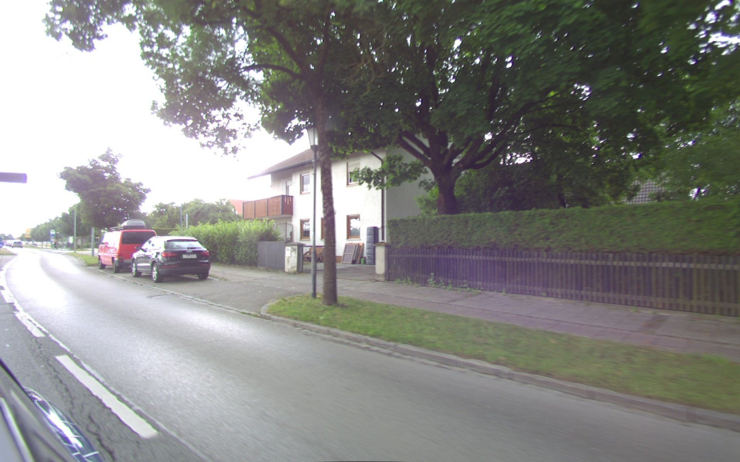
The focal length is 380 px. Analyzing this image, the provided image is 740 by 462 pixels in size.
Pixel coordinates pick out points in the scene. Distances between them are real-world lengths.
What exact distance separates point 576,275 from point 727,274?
2.44 m

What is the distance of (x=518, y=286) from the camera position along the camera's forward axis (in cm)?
905

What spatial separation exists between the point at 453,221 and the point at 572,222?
301 centimetres

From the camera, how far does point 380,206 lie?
18508mm

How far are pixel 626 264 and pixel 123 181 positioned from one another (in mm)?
26313

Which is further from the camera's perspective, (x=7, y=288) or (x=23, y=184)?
(x=23, y=184)

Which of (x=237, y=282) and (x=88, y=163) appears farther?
(x=88, y=163)

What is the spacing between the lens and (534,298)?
28.9 feet

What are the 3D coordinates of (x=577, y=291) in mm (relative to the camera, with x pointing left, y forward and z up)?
(-4558, 8204, -1284)

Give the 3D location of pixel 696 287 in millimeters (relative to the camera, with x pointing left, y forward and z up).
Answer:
(-5990, 6939, -1016)

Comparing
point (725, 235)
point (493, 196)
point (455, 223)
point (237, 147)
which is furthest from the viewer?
point (493, 196)

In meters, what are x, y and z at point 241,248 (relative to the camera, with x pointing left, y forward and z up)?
(6.12, 19.19, -0.93)

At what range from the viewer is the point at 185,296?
417 inches

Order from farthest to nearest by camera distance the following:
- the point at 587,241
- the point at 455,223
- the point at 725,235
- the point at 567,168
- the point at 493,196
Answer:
1. the point at 493,196
2. the point at 567,168
3. the point at 455,223
4. the point at 587,241
5. the point at 725,235

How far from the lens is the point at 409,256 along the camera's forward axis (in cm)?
1161

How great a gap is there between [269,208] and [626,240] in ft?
67.1

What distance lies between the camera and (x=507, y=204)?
12.5 metres

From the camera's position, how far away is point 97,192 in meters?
21.4

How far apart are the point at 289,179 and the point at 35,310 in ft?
60.8

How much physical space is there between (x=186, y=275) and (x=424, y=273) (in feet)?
27.0

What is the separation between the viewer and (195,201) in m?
38.9

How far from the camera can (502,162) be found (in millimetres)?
14813

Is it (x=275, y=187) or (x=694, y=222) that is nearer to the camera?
(x=694, y=222)
